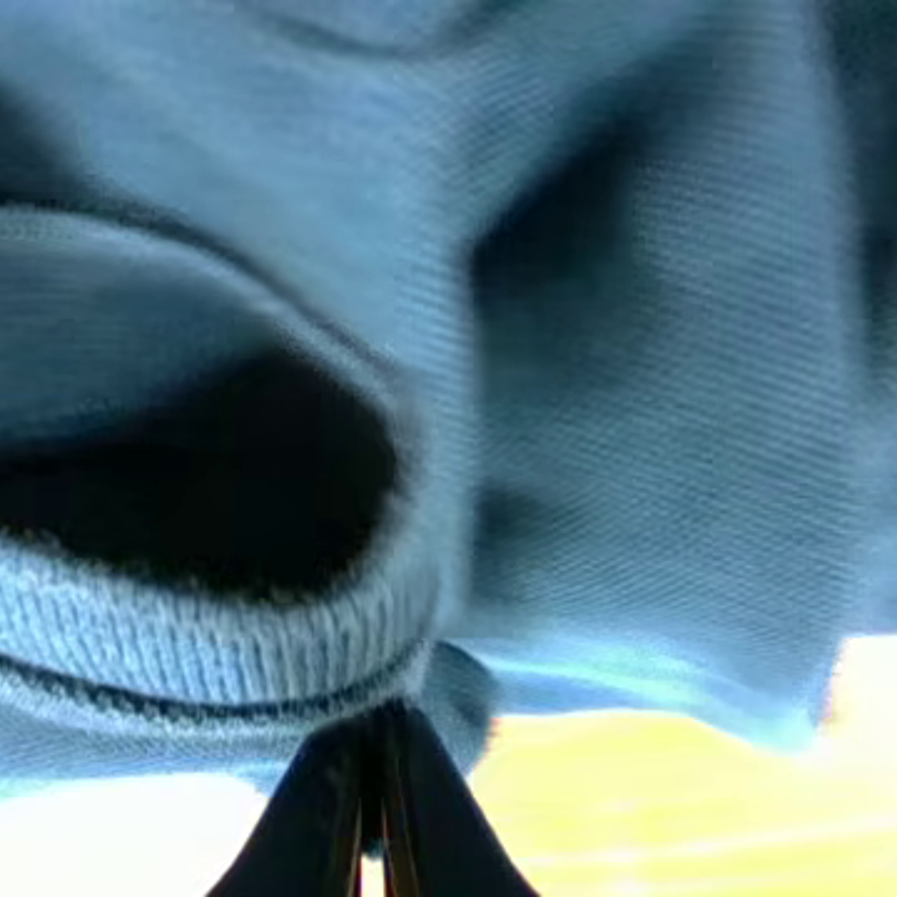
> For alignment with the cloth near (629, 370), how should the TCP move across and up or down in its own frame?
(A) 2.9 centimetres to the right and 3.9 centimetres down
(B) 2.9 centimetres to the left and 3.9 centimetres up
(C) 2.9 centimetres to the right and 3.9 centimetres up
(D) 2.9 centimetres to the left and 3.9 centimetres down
(C)
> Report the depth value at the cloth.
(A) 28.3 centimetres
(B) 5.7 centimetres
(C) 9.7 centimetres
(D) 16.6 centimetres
(C)
